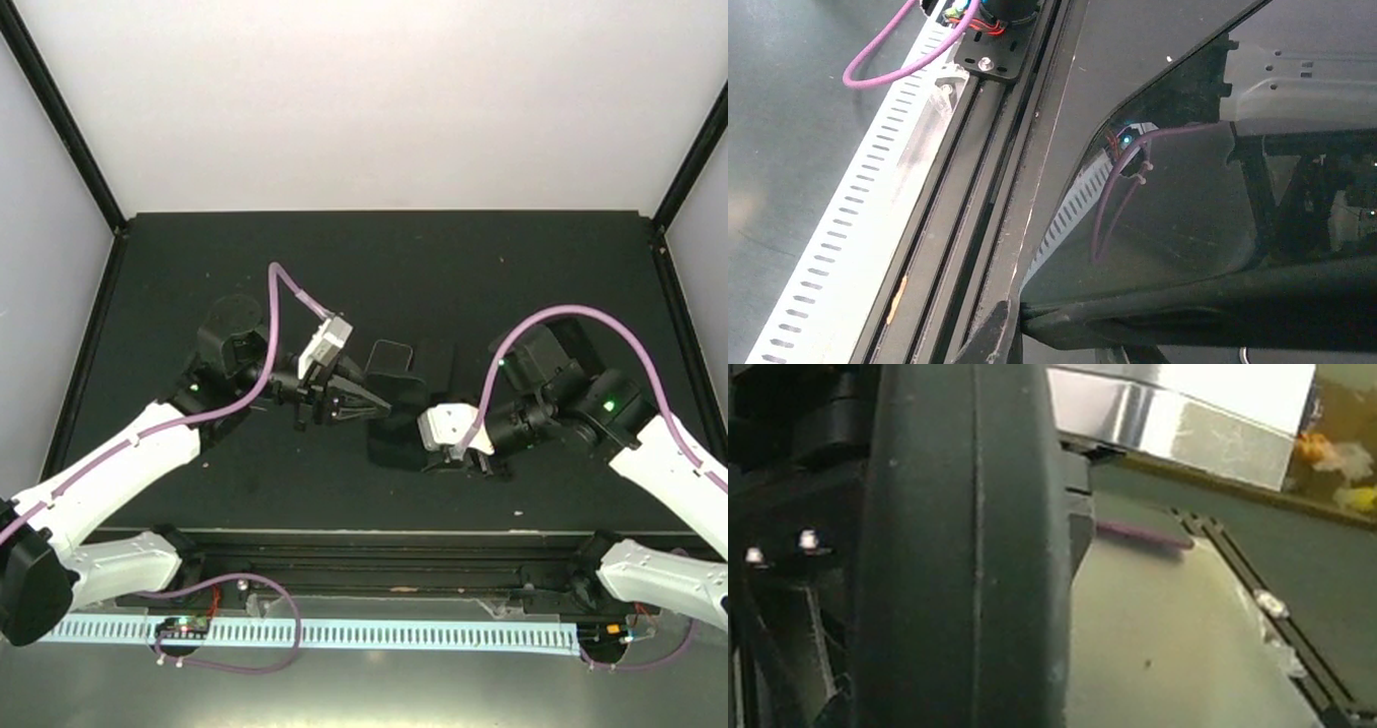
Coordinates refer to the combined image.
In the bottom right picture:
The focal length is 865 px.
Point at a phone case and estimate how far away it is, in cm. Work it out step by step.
Location: (963, 566)
Opposite edges: (858, 562), (1068, 576)
Size in pixels = sqrt((1068 - 858)^2 + (576 - 562)^2) = 210 px
Actual size ≈ 1.4 cm
Distance = focal length * actual size / size in pixels = 865 * 1.4 / 210 = 5.8 cm
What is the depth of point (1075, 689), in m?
0.635
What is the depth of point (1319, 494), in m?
3.420
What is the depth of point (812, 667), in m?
0.182
